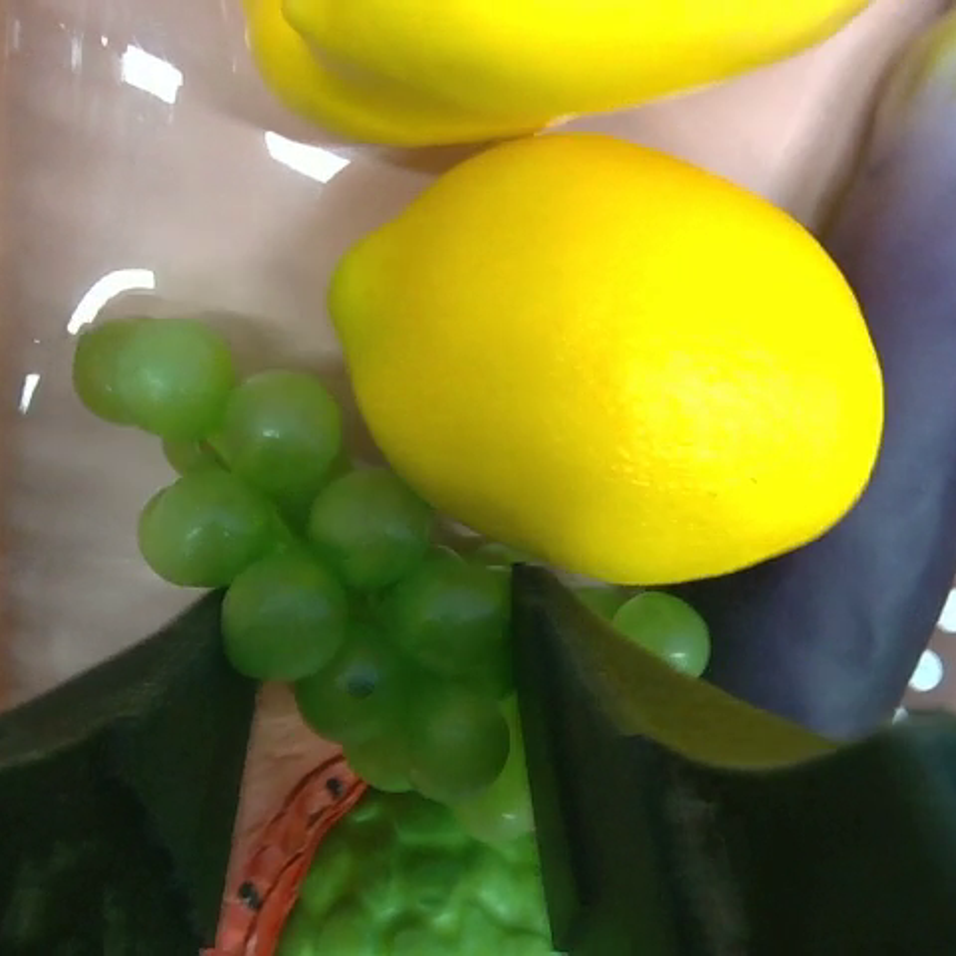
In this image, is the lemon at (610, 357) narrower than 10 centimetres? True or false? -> true
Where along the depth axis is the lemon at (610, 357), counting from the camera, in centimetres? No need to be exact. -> about 10 centimetres
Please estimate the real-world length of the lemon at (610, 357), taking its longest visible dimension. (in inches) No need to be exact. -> about 3 inches
